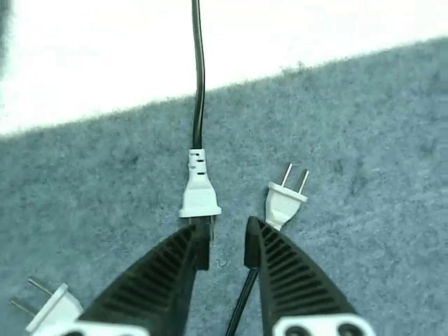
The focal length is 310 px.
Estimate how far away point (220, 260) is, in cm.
19.8
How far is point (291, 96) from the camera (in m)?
0.213
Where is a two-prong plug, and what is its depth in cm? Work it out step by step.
Pixel: (283, 201)
Endpoints: (270, 182), (299, 207)
Size in the image = sqrt((299 - 270)^2 + (207 - 182)^2) = 38 px
True size ≈ 2.5 cm
Depth = focal length * true size / size in the image = 310 * 2.5 / 38 = 20.4 cm
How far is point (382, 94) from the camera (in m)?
0.225
